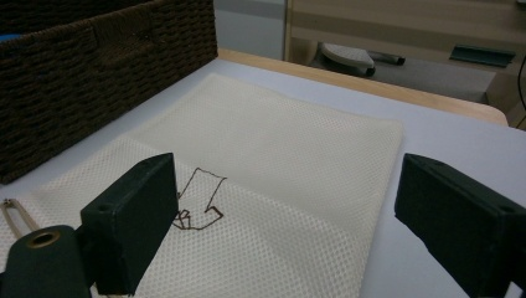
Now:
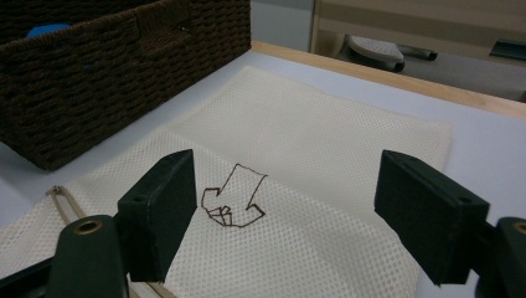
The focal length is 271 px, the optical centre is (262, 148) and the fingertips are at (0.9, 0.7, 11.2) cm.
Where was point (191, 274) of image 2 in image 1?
[146, 279]
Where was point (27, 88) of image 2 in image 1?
out of view
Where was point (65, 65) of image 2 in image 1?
[15, 75]
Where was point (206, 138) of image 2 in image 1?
[168, 144]
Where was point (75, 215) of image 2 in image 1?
[27, 228]
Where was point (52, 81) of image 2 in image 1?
[2, 91]
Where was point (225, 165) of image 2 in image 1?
[185, 170]
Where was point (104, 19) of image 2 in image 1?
[58, 29]
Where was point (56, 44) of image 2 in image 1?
[4, 54]
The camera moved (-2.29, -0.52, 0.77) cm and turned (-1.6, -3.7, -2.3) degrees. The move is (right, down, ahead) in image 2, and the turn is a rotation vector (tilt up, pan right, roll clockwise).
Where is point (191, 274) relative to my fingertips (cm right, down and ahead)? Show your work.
Match in image 1: (146, 279)
Lens distortion: small
With the camera's turn undone = (146, 279) rotated by (1.6, 3.7, 2.3) degrees = (163, 262)
Shift in x = 163 - 191 = -28 px
Pixels from centre = 163 - 262 = -99 px
Depth = (focal length · move right - pixels from centre · move ahead) / shift = (271 · (-2.29) - (-99) · 0.77) / (-28) = (-620.59 - (-76.23)) / (-28) = -544.36 / (-28) = 19.4 cm
Right of the camera ≈ -5.2 cm
Down from the camera ≈ 9.2 cm
From the fingertips = (right, down, depth) - fingertips = (-5.2, 9.2, 19.4) - (0.9, 0.7, 11.2) = (-6.1, 8.5, 8.2) cm
Between the fingers? no
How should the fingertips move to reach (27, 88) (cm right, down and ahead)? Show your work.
Match in image 1: out of view, so can't triangulate
Depth ≈ 23.4 cm
Right of the camera ≈ -20.5 cm
Down from the camera ≈ -5.2 cm
From the fingertips = (right, down, depth) - fingertips = (-20.5, -5.2, 23.4) - (0.9, 0.7, 11.2) = (-21.4, -5.9, 12.2) cm
Between the fingers? no
